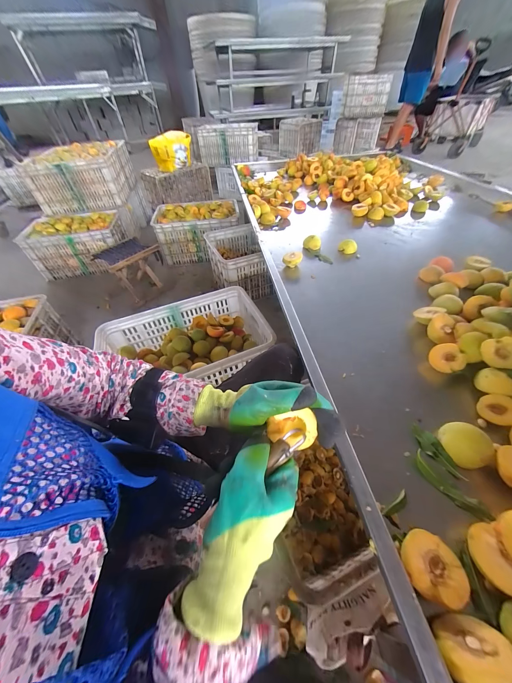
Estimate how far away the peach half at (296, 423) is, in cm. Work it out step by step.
Edges: (266, 429), (317, 429)
True span ≈ 6.4 cm
Apparent span = 317 − 266 = 51 px
Focal length ≈ 240 px
Distance from the camera = focal length × true span / apparent span = 240 × 6.4 / 51 = 30.1 cm
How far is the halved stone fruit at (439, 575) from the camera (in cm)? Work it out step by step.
Edges: (412, 529), (456, 611)
True span ≈ 10.8 cm
Apparent span = √((456 − 412)² + (611 − 529)²) = 93 px
Distance from the camera = focal length × true span / apparent span = 240 × 10.8 / 93 = 27.9 cm
